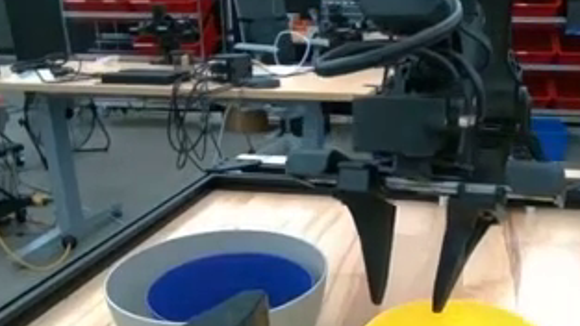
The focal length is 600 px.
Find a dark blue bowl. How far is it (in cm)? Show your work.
Pixel: (195, 286)
Opposite edges: (146, 296), (307, 272)
Size in pixels = √((307 − 146)² + (296 − 272)²) = 163 px
Physical size ≈ 12.3 cm
Distance from the camera = focal length × physical size / size in pixels = 600 × 12.3 / 163 = 45.3 cm
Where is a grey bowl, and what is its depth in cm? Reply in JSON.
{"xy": [138, 271], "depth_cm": 45.5}
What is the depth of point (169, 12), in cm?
355.6
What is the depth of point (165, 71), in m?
2.30
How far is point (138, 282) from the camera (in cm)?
45.3
